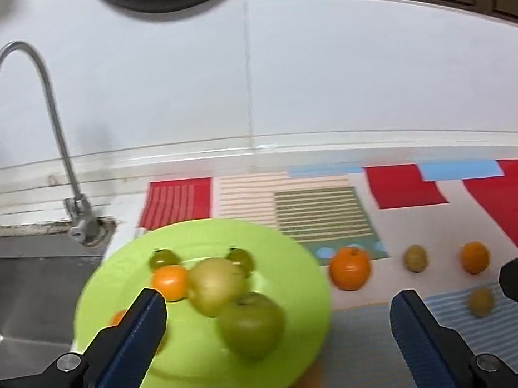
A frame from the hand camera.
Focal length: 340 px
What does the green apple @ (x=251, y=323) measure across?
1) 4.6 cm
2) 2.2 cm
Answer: 1) 4.6 cm
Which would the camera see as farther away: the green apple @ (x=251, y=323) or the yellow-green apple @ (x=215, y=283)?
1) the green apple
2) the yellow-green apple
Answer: 2) the yellow-green apple
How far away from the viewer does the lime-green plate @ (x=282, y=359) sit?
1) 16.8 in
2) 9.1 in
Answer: 2) 9.1 in
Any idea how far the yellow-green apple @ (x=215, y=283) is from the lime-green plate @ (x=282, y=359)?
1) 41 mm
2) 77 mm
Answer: 2) 77 mm
